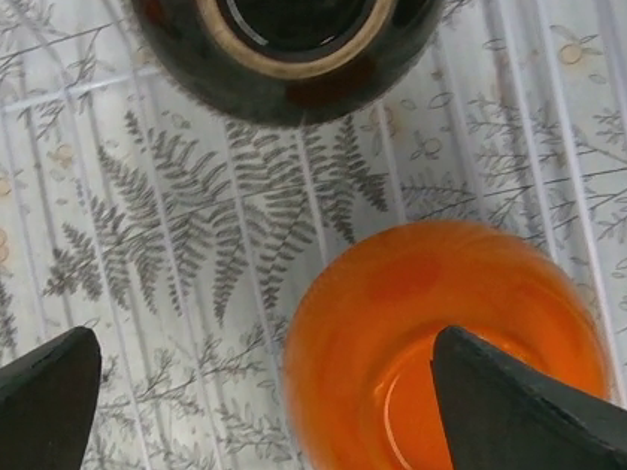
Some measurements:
I want to know how far the spot at (132, 99) is from the camera. [centimeters] Number only.
28.1
From the spot at (359, 188), how far is the spot at (132, 99) in centimeters? Number only.
10.7
I want to know how far the spot at (41, 11) is from the spot at (515, 188). [centimeters] Number only.
22.0
